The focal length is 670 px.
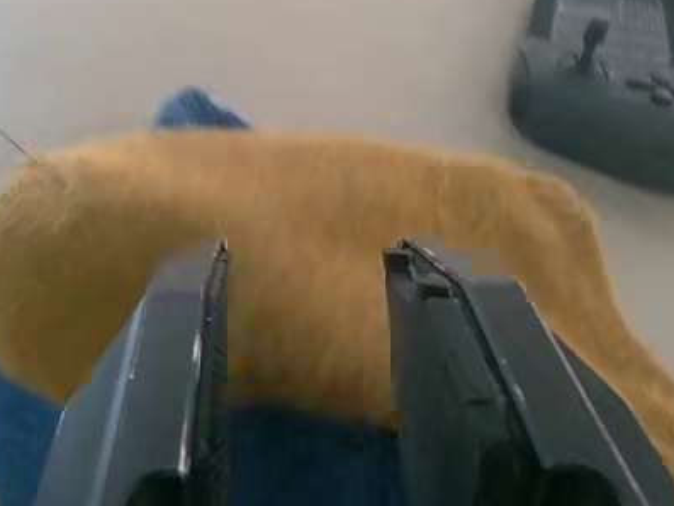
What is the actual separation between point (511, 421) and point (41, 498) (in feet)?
0.141

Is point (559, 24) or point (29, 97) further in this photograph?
point (559, 24)

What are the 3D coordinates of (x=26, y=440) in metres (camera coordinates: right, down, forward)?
(-0.064, 0.039, 0.134)

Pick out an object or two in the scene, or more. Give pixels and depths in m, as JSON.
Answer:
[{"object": "sock", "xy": [289, 245], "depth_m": 0.129}]

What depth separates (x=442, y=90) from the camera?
1.049 ft

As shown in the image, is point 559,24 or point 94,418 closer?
point 94,418

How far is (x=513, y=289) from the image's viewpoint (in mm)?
81

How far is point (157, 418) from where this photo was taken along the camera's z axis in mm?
60

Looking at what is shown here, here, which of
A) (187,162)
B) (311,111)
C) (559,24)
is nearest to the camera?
(187,162)

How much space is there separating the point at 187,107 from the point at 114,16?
0.126 m

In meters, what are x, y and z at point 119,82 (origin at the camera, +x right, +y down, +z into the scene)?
(-0.090, -0.071, 0.265)

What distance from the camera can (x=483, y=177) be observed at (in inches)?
6.58

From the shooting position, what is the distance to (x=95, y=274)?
116mm

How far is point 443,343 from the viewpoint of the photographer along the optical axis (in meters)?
0.074

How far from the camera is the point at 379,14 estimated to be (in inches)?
14.49

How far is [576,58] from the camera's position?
0.290 m
